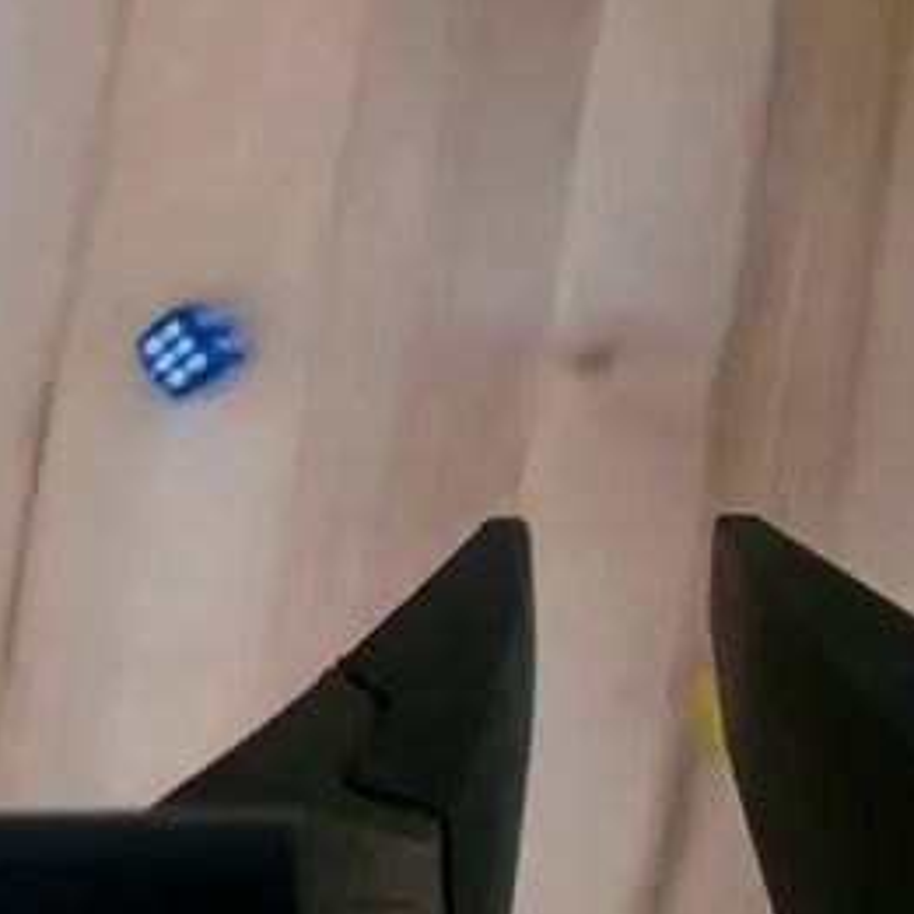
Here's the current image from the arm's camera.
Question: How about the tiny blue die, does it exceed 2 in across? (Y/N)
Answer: N

